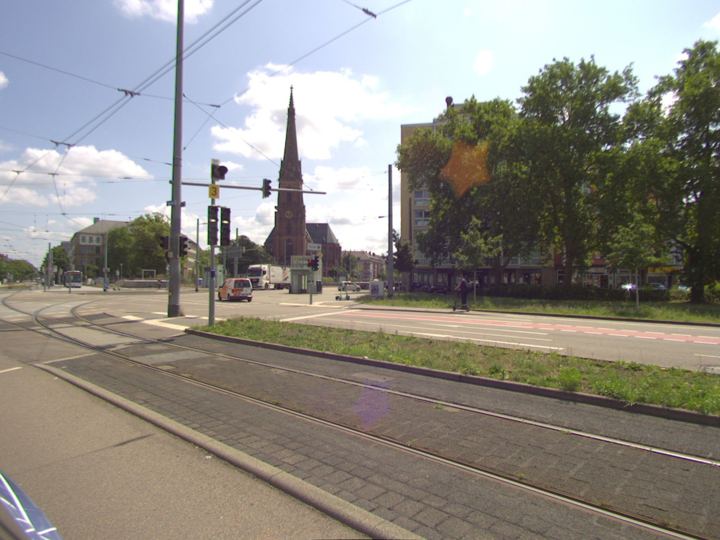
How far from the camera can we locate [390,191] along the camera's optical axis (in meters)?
34.5

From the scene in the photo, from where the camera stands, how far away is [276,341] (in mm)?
10546

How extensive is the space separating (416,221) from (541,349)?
52920 millimetres

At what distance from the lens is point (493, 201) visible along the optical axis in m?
35.5

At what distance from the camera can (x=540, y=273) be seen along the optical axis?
2309 inches

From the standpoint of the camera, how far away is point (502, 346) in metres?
10.5

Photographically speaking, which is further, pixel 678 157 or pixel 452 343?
pixel 678 157

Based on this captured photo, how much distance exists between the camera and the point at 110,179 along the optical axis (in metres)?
24.0

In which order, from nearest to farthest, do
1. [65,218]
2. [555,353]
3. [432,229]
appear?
[555,353]
[65,218]
[432,229]

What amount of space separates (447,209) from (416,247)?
49.5ft

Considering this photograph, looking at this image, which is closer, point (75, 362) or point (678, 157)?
point (75, 362)

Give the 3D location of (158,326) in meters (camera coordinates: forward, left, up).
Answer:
(15.91, 7.07, -1.91)

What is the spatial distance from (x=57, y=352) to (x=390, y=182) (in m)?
27.6

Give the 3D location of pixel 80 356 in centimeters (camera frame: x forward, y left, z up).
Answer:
(916, 565, -170)

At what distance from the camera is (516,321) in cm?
1897

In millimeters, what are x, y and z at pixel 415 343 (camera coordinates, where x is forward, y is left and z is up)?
(9847, -1222, -1569)

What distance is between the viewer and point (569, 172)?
31732 millimetres

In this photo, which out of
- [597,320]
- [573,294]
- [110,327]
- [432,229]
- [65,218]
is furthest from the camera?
[432,229]

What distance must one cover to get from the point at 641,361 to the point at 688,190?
26.7 metres

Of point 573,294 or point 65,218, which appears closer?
point 65,218

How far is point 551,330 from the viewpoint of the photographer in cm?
1477

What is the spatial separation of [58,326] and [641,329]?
824 inches

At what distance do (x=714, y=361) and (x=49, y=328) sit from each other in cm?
1895
